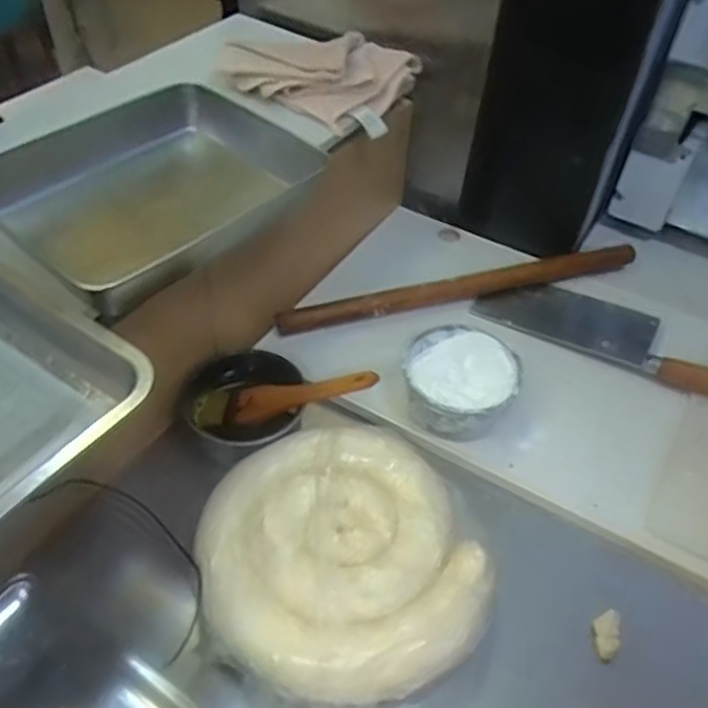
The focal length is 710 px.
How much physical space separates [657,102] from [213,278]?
0.709 m

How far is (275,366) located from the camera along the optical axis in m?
0.838

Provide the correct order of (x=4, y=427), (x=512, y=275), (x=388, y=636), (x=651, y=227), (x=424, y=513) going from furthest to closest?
(x=651, y=227)
(x=512, y=275)
(x=424, y=513)
(x=388, y=636)
(x=4, y=427)

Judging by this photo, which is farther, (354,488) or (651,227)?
(651,227)

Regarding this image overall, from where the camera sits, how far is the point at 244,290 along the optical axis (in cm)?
88.3

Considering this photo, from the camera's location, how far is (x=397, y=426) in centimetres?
84.6

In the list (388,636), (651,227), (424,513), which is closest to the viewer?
(388,636)

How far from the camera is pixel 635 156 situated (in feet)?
3.355

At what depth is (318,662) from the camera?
613 mm

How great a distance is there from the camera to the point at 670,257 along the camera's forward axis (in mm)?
1052

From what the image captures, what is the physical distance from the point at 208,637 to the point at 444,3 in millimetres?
980

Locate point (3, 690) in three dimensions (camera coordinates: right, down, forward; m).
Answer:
(-0.260, 0.250, 0.530)

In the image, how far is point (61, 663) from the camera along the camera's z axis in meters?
0.546

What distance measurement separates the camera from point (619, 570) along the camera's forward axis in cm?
71.7

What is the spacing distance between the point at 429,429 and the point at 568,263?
0.365 metres

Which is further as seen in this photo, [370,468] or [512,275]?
[512,275]

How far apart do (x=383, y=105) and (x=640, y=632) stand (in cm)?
70.7

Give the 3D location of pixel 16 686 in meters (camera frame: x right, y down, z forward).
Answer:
(-0.252, 0.248, 0.533)

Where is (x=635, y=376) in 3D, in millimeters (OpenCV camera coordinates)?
(350, 28, 889)

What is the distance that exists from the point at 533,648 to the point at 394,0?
974mm

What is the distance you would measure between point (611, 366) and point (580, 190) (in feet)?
1.182

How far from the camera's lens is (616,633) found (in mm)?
679

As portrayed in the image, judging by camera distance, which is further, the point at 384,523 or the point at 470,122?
the point at 470,122
